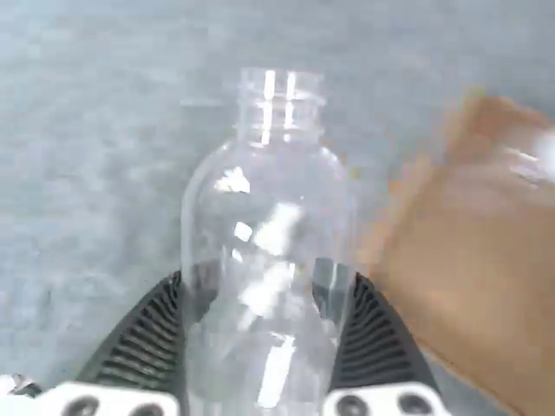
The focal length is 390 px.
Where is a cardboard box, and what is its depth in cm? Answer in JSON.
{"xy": [486, 259], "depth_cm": 27.7}
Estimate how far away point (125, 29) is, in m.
0.309
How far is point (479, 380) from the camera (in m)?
0.266
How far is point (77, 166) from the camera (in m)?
0.297
